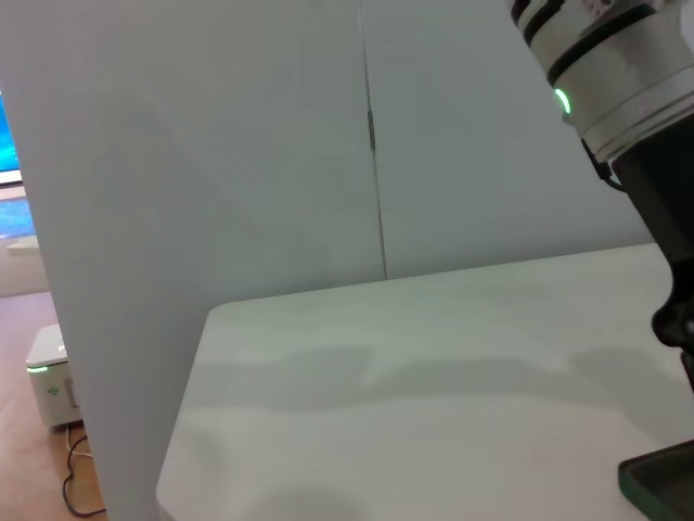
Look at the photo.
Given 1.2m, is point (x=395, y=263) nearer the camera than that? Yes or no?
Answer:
Yes
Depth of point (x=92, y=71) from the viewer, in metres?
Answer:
It's about 0.631m away.
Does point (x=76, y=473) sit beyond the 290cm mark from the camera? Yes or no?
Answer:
No
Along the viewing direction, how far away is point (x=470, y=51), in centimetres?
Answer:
Approximately 69.6cm.
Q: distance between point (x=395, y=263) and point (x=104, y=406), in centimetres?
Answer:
I'd say 35.6cm.
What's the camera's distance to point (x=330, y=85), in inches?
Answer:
I'd say 26.5in.
